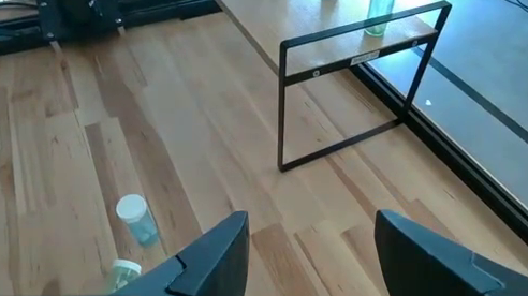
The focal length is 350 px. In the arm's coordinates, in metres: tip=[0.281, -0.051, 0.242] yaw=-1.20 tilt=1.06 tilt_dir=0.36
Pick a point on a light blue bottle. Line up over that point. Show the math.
Light blue bottle: at (133, 212)
Going straight down, the gripper lands: below the picture
Error right in the picture ~ -0.149 m
Error up in the picture ~ 0.118 m
Picture right, in the arm's axes = (cos(yaw), sin(yaw)) = (cos(-1.20), sin(-1.20)) = (0.362, -0.932)
Picture up, in the arm's axes = (-sin(yaw), cos(yaw)) = (0.932, 0.362)
Move = error right * picture right + error up * picture up = -0.149 * (0.362, -0.932) + 0.118 * (0.932, 0.362) = (0.056, 0.182) m
Goal = tip + move = (0.281, -0.051) + (0.056, 0.182) = (0.337, 0.131) m
Distance to move = sqrt(0.056**2 + 0.182**2) = 0.190 m
Lined up before moving (within 0.02 m)? 0.190 >= 0.02, so no
